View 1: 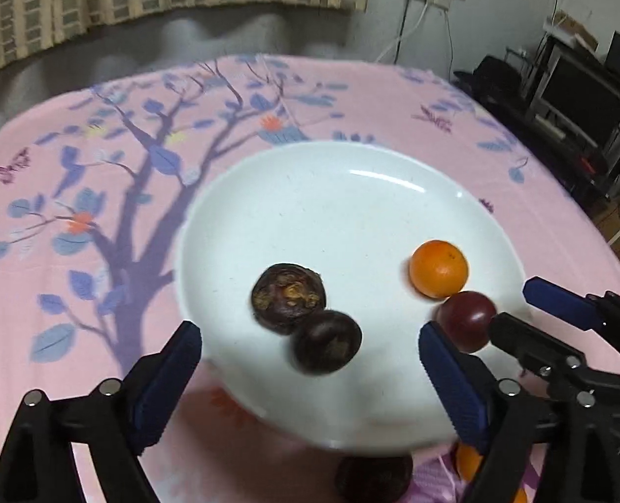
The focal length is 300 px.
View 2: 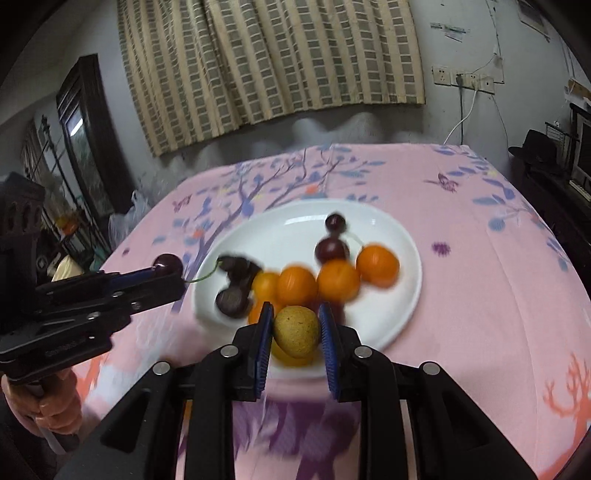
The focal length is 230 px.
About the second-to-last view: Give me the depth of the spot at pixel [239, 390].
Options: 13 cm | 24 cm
13 cm
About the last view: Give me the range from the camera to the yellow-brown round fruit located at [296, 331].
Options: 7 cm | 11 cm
11 cm
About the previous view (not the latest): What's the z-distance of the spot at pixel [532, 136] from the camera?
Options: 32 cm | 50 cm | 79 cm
79 cm
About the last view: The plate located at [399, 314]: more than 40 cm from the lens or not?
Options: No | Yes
No
